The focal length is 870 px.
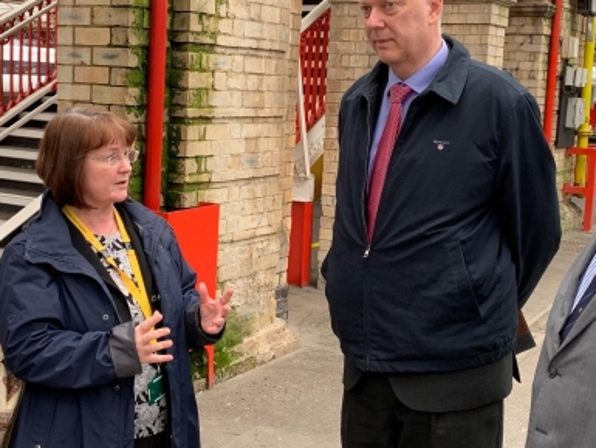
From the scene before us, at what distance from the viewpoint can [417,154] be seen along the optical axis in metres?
2.42

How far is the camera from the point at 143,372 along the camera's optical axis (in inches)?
91.1

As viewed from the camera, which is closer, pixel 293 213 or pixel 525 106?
pixel 525 106

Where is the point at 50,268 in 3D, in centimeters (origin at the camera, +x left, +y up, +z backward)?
(62, -11, -214)

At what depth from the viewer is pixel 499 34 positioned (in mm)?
9046

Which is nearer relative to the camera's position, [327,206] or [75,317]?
[75,317]

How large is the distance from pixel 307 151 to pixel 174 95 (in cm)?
313

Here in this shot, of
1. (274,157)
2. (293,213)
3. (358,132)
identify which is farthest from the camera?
(293,213)

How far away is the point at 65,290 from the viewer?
7.06 feet

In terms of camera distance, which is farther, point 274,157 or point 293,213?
point 293,213

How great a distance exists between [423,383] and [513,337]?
34 centimetres

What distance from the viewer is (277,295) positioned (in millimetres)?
6114

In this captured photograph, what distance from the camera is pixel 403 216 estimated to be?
2.43 metres

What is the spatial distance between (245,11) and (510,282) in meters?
3.18

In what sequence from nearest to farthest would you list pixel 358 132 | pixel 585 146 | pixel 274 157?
1. pixel 358 132
2. pixel 274 157
3. pixel 585 146

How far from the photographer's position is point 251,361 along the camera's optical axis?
5542mm

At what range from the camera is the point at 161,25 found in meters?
4.60

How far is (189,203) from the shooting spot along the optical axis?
4.96 metres

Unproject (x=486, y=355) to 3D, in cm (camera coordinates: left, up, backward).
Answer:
(-53, -37, -248)

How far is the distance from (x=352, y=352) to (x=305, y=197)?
17.5 ft

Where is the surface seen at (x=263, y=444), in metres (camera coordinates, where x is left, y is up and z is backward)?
(0.18, -1.12, -4.47)

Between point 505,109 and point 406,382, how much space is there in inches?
31.7

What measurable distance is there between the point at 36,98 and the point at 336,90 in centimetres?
344
